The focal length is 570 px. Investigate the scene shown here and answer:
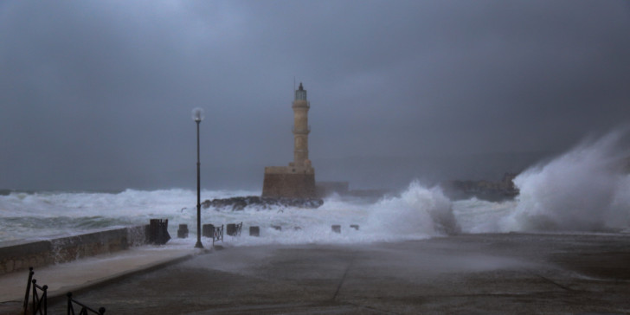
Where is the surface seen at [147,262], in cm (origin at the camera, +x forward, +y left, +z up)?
(971, 287, -180)

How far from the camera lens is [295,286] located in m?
7.63

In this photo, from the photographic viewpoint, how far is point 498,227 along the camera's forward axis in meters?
22.3

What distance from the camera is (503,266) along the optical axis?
31.5 ft

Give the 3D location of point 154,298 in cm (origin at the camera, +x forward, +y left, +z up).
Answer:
(679, 193, -169)

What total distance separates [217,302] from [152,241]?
24.4ft

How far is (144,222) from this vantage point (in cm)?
2398

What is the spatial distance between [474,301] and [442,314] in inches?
33.5

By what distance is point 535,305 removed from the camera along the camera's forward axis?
20.2 feet

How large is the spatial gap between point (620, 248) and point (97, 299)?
11.2 metres

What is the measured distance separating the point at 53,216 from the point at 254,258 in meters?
18.8

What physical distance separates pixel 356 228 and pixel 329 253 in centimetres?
690

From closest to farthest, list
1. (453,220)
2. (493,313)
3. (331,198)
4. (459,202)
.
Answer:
(493,313)
(453,220)
(459,202)
(331,198)

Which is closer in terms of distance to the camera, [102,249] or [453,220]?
[102,249]

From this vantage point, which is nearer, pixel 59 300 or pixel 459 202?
pixel 59 300

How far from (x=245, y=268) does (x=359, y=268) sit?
6.34ft

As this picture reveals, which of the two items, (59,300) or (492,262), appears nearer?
(59,300)

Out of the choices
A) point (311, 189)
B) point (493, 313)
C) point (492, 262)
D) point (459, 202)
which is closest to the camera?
point (493, 313)

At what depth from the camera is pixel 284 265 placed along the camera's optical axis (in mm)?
10055

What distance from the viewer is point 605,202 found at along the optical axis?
22.9 metres

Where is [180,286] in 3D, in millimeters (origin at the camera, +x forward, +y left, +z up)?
(7652, 1819, -1749)

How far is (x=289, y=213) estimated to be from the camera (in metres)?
36.2

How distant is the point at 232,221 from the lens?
2464cm
